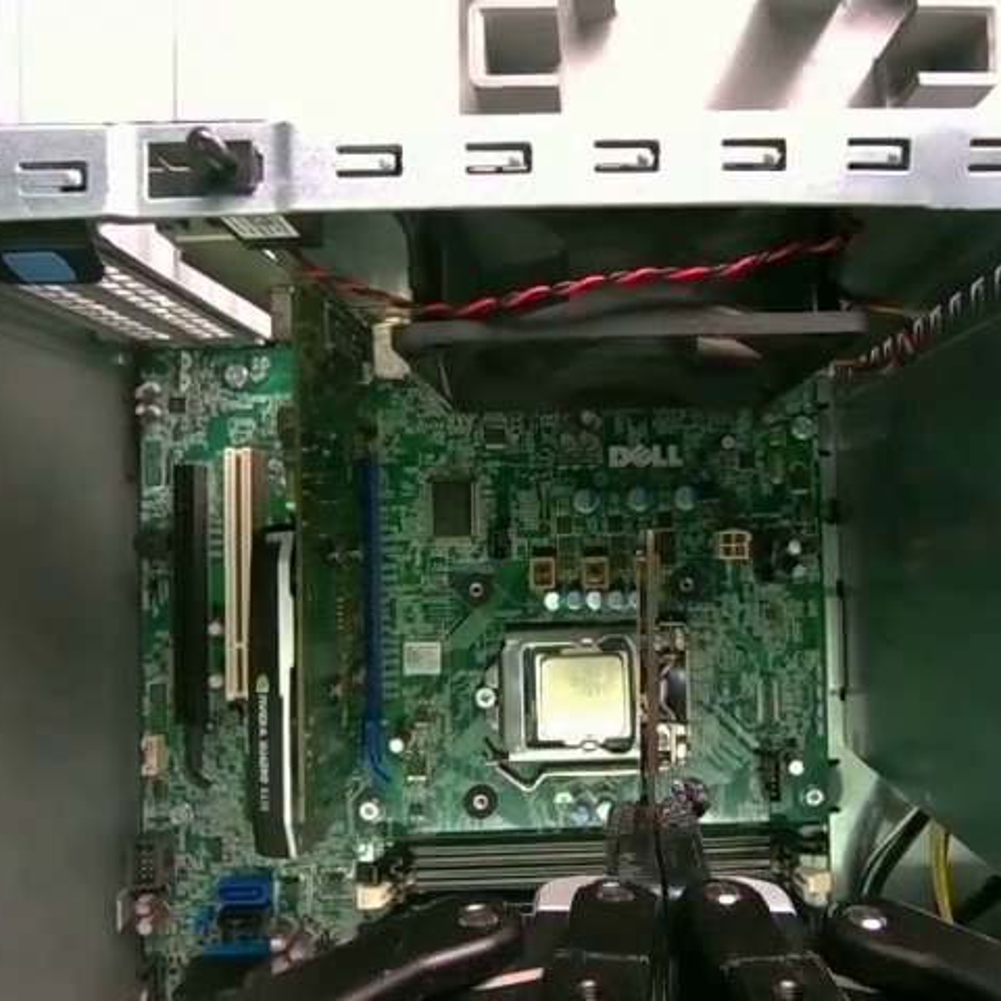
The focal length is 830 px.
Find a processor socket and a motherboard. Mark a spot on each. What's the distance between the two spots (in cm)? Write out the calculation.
Processor socket: at (568, 678), depth ≈ 29.0 cm
Motherboard: at (397, 703), depth ≈ 29.4 cm
Offset across the image ≈ 6.2 cm
Depth offset = 29.4 - 29.0 = 0.4 cm
Distance = √(offset across the image² + depth offset²) = √(6.2² + 0.4²) = 6.2 cm
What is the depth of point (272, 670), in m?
0.223
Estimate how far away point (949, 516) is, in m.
0.214
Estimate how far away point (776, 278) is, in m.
0.156
